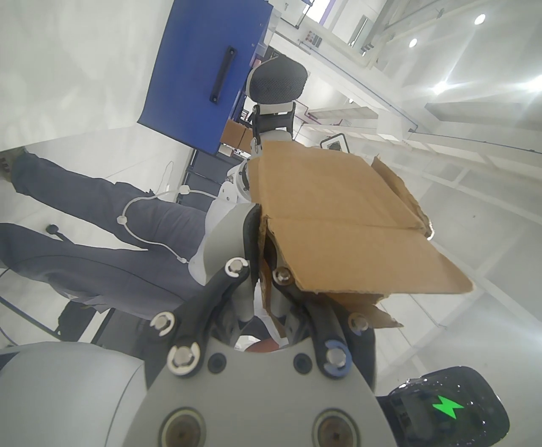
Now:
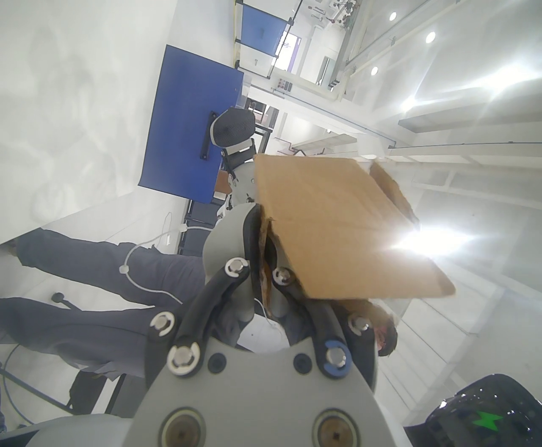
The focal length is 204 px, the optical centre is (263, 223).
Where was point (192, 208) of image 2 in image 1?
[195, 160]
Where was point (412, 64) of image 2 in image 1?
[454, 44]
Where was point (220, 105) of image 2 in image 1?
[242, 40]
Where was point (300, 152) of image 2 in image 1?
[315, 120]
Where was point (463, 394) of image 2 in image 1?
[426, 379]
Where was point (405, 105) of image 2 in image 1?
[437, 87]
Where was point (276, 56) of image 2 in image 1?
[310, 4]
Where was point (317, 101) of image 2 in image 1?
[346, 64]
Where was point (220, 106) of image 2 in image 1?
[241, 42]
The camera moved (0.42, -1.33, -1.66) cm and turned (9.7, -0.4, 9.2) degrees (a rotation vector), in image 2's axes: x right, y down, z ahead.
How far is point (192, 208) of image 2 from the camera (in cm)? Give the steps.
Match in image 1: (195, 160)
Lens distortion: small
With the camera's turn undone = (195, 160) rotated by (-9.7, 0.4, -9.2) degrees = (193, 207)
Parallax in x = 193 − 192 = 1 px, too small to triangulate
Depth ≈ 427.8 cm
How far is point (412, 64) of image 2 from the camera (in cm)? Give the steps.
Match in image 1: (454, 44)
Lens distortion: too large to triangulate
Depth ≈ 430.3 cm
